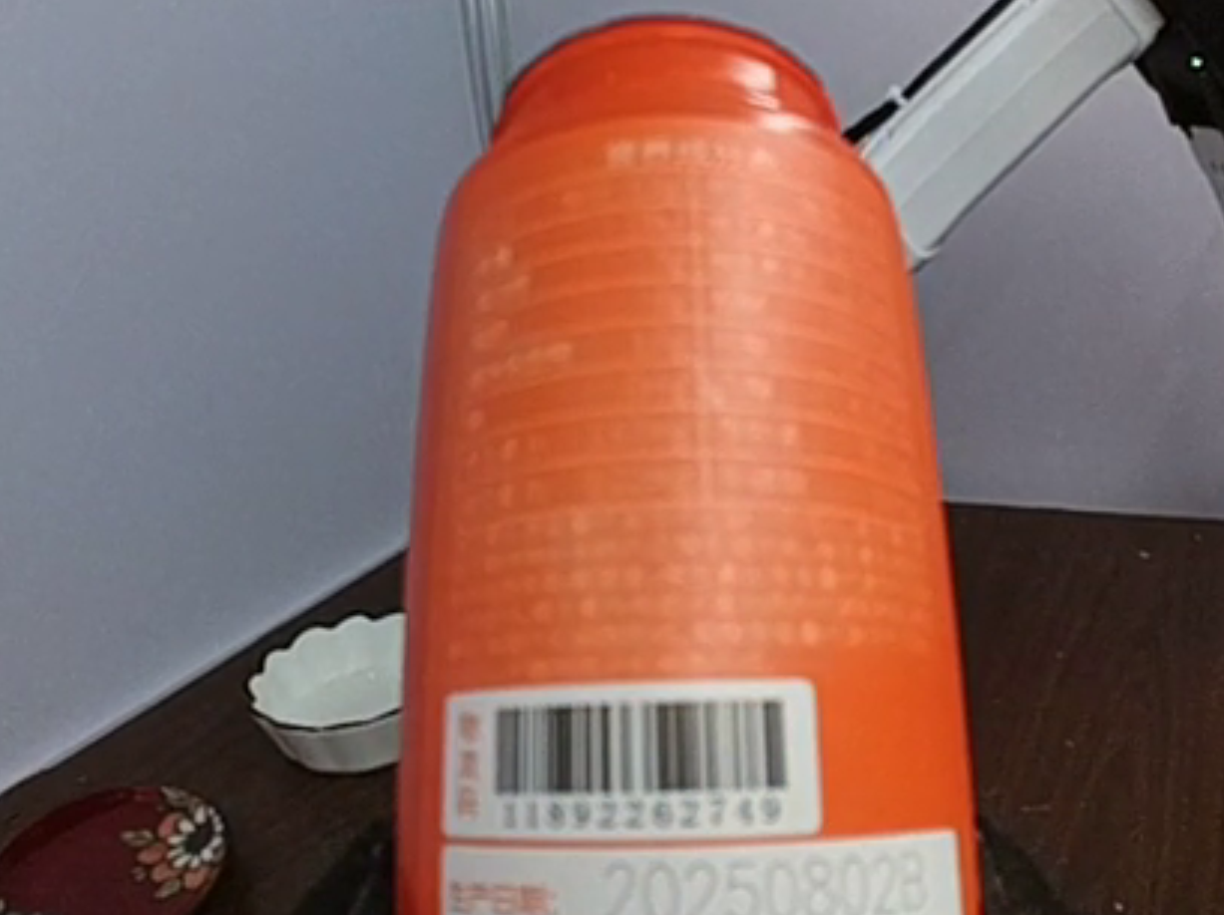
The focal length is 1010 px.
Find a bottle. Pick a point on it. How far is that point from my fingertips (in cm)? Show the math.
Where the fingertips would meet: pixel (688, 873), depth ≈ 9.3 cm
Bottle: pixel (686, 796), depth ≈ 6.3 cm
Ahead = object depth - fingertip depth = 6.3 - 9.3 = -3.0 cm
Right of the fingertips ≈ -0.1 cm
Down from the fingertips ≈ -2.3 cm
Straight-line distance = √(ahead² + right² + down²) = √((-3.0)² + (-0.1)² + (-2.3)²) = 3.8 cm
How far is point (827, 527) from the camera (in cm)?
7.4
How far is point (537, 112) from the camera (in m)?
0.10
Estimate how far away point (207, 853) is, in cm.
46.1
